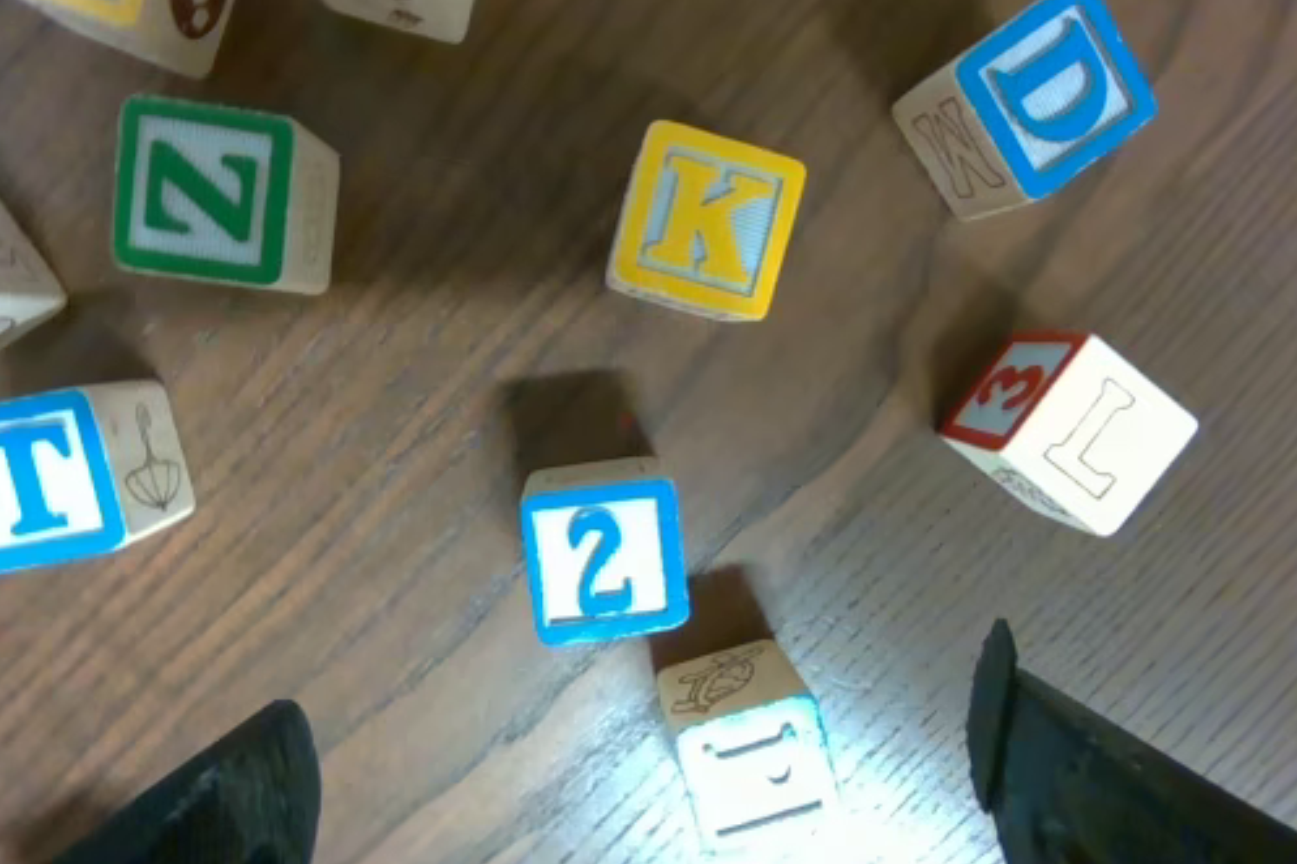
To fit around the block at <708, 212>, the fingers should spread 3.1 cm.
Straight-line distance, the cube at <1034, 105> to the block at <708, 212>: 6.4 cm.
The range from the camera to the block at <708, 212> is 15.4 cm.
